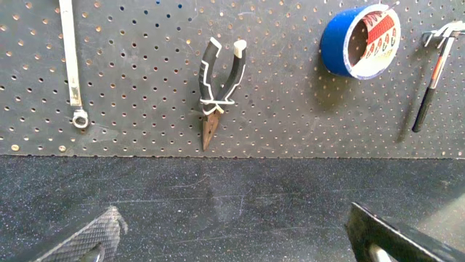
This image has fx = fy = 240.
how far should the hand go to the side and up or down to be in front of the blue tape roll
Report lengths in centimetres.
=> Right: 13.3 cm, up: 6.1 cm.
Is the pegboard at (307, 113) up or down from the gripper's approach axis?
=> Down.
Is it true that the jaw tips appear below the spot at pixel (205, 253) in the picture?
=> No.
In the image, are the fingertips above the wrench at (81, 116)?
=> No.
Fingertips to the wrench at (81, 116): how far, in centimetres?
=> 28.3 cm.
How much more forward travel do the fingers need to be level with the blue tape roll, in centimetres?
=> 27.6 cm.
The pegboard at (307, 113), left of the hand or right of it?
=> Right.
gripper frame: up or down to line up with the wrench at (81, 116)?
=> Down.
